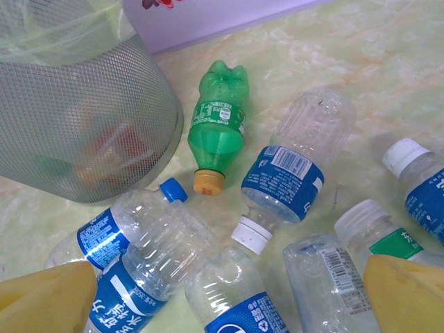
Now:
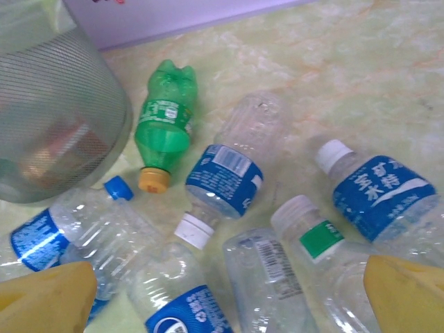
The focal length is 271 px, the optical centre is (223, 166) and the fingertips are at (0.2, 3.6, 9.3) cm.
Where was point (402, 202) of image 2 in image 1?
out of view
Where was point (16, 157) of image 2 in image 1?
[76, 159]
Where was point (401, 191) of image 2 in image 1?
out of view
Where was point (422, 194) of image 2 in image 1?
out of view
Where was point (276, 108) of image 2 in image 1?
[337, 106]
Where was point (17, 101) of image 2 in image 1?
[84, 108]
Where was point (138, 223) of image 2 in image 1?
[194, 225]
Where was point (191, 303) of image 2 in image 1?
[252, 311]
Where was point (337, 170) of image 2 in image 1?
[410, 172]
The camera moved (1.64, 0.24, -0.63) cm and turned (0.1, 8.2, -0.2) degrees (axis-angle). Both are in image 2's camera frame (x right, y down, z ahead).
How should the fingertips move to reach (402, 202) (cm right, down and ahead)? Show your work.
Same point in image 1: out of view, so can't triangulate
Depth ~ 18.8 cm
Right of the camera = (x - centre x) * depth / focal length = (402 - 223) * 18.8 / 271 = 12.4 cm
Down from the camera = (y - centre y) * depth / focal length = (202 - 166) * 18.8 / 271 = 2.5 cm
From the fingertips = (right, down, depth) - fingertips = (12.4, 2.5, 18.8) - (0.2, 3.6, 9.3) = (12.2, -1.1, 9.5) cm
Between the fingers? no
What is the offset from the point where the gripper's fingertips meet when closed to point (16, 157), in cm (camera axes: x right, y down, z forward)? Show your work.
Same point in image 1: (76, 159)
Lens distortion: small
Without the rotation = (76, 159) rotated by (-0.1, -8.2, 0.2) degrees = (21, 158)
Parallax in x = 21 - 16 = 5 px, too small to triangulate
Depth ~ 24.9 cm
Right of the camera ~ -19.3 cm
Down from the camera ~ -0.9 cm
From the fingertips = (right, down, depth) - fingertips = (-19.3, -0.9, 24.9) - (0.2, 3.6, 9.3) = (-19.5, -4.5, 15.6) cm
Between the fingers? no
